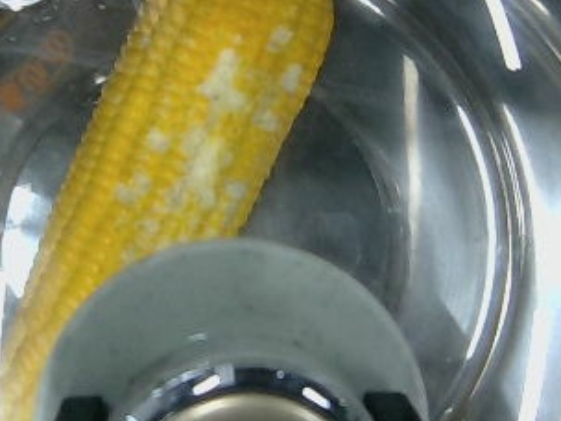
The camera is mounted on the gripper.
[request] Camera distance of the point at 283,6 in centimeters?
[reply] About 21.4 centimetres
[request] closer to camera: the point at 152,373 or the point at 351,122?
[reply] The point at 152,373
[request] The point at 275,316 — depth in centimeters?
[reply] About 14.9 centimetres
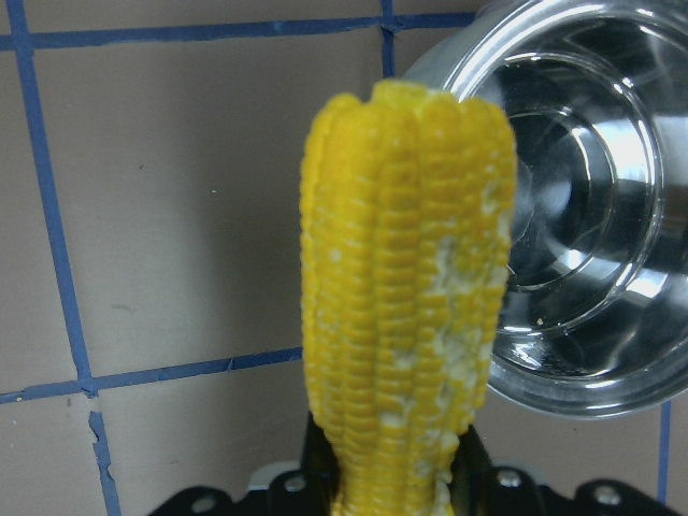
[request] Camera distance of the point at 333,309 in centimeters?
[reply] About 11.8 centimetres
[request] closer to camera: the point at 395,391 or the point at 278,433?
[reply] The point at 395,391
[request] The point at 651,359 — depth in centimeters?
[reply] About 29.9 centimetres
